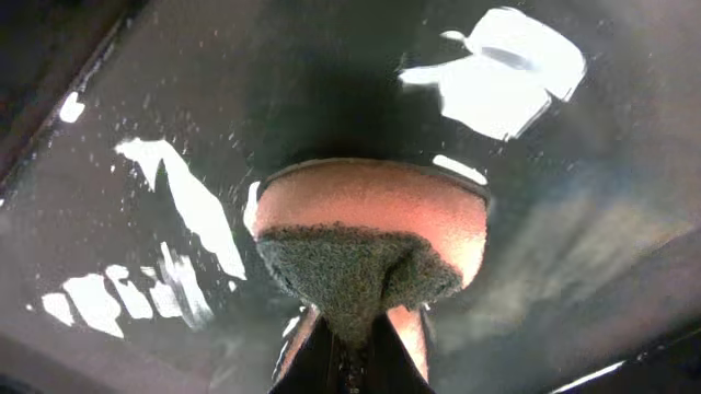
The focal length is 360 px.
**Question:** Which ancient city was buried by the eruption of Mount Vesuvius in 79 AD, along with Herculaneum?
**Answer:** Pompeii

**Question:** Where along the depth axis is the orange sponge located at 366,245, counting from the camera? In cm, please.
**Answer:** 7.7

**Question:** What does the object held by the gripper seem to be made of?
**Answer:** It seems to be made of soft foam with a rough grey layer.

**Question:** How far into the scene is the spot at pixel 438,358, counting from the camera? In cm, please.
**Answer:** 12.3

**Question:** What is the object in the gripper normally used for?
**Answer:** It is normally used for scrubbing and cleaning things.

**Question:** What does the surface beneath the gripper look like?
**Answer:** It is a dark, shiny surface with bright white reflections on it.

